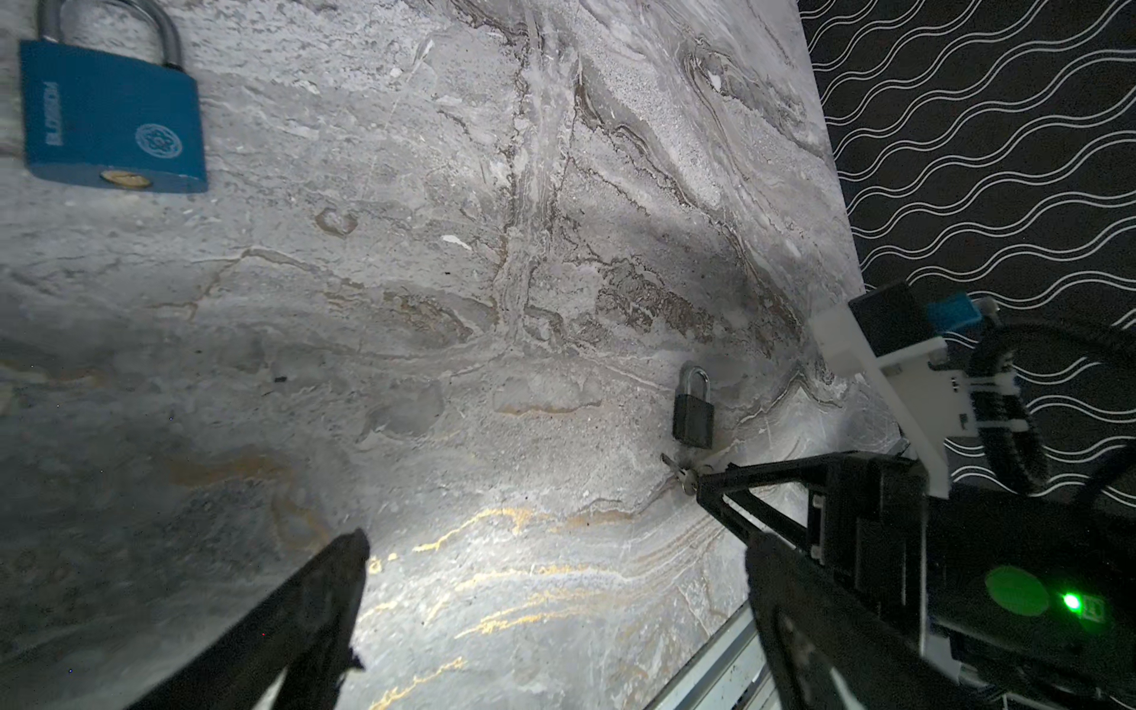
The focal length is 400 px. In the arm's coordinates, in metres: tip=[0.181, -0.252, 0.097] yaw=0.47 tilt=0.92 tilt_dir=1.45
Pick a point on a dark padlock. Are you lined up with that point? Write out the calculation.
Dark padlock: at (692, 427)
Going straight down, the gripper lands at: (426, 513)
Gap right in the picture: about 0.168 m
Gap up in the picture: about 0.035 m
Picture right, in the arm's axes = (cos(yaw), sin(yaw)) = (cos(0.47), sin(0.47)) = (0.892, 0.453)
Picture up, in the arm's axes = (-sin(yaw), cos(yaw)) = (-0.453, 0.892)
Move = gap right * picture right + gap up * picture up = 0.168 * (0.892, 0.453) + 0.035 * (-0.453, 0.892) = (0.134, 0.107) m
Goal = tip + move = (0.181, -0.252) + (0.134, 0.107) = (0.315, -0.145) m
Length of the move = sqrt(0.134^2 + 0.107^2) = 0.171 m
Lined up (within 0.02 m)? 0.171 >= 0.02, so no
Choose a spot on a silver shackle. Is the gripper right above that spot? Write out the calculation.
Silver shackle: at (171, 52)
Going straight down, the gripper lands at: (426, 513)
Gap right in the picture: about -0.102 m
Gap up in the picture: about 0.148 m
Picture right, in the arm's axes = (cos(yaw), sin(yaw)) = (cos(0.47), sin(0.47)) = (0.892, 0.453)
Picture up, in the arm's axes = (-sin(yaw), cos(yaw)) = (-0.453, 0.892)
Move = gap right * picture right + gap up * picture up = -0.102 * (0.892, 0.453) + 0.148 * (-0.453, 0.892) = (-0.158, 0.086) m
Goal = tip + move = (0.181, -0.252) + (-0.158, 0.086) = (0.023, -0.166) m
Length of the move = sqrt((-0.158)^2 + 0.086^2) = 0.180 m
Lined up (within 0.02 m)? 0.180 >= 0.02, so no
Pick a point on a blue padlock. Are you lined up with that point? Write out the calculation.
Blue padlock: at (112, 112)
Going straight down, the gripper lands at: (426, 513)
Gap right in the picture: about -0.107 m
Gap up in the picture: about 0.114 m
Picture right, in the arm's axes = (cos(yaw), sin(yaw)) = (cos(0.47), sin(0.47)) = (0.892, 0.453)
Picture up, in the arm's axes = (-sin(yaw), cos(yaw)) = (-0.453, 0.892)
Move = gap right * picture right + gap up * picture up = -0.107 * (0.892, 0.453) + 0.114 * (-0.453, 0.892) = (-0.147, 0.053) m
Goal = tip + move = (0.181, -0.252) + (-0.147, 0.053) = (0.034, -0.199) m
Length of the move = sqrt((-0.147)^2 + 0.053^2) = 0.156 m
Lined up (within 0.02 m)? 0.156 >= 0.02, so no
